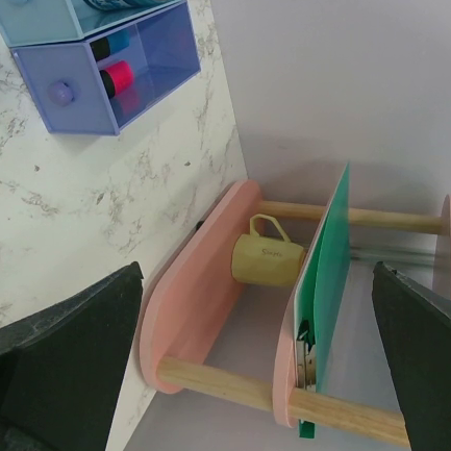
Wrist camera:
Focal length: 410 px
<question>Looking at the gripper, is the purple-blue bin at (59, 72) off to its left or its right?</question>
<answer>left</answer>
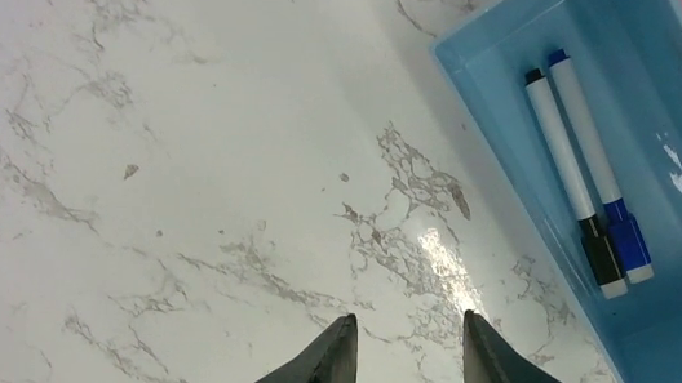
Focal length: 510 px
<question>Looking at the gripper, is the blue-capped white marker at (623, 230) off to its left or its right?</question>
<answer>right</answer>
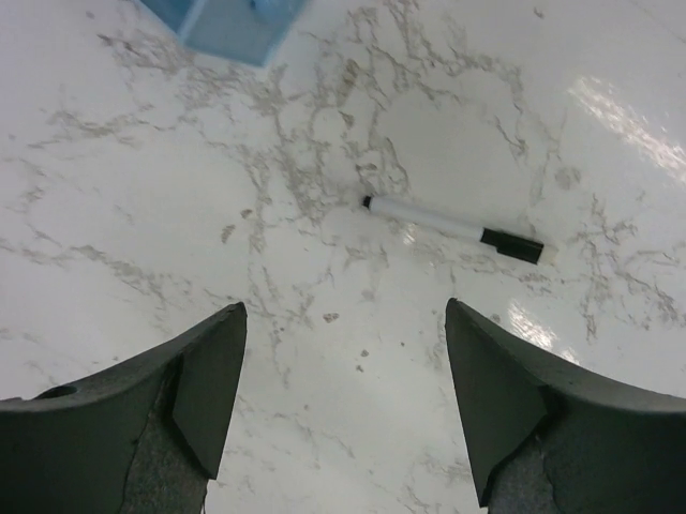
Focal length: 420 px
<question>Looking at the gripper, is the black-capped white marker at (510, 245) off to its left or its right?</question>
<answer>right</answer>
